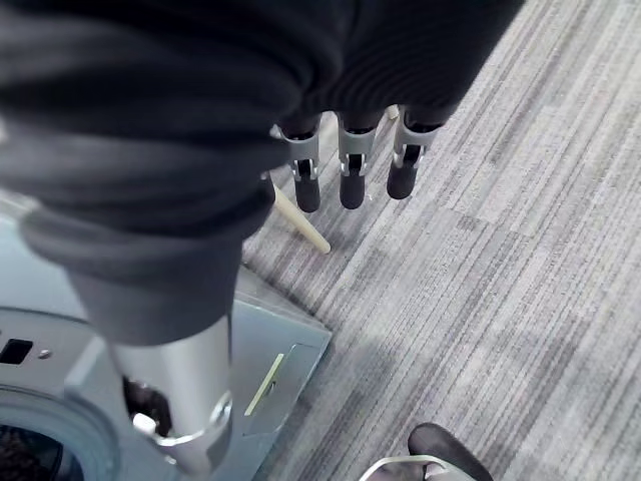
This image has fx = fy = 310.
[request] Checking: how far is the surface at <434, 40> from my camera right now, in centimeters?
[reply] roughly 6.7 centimeters
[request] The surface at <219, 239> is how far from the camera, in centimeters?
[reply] roughly 6.0 centimeters
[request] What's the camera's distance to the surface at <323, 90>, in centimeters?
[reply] roughly 7.8 centimeters
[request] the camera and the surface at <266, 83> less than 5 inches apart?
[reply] yes
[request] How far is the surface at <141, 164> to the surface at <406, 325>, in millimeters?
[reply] roughly 507 millimeters
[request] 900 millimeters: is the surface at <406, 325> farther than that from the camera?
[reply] no
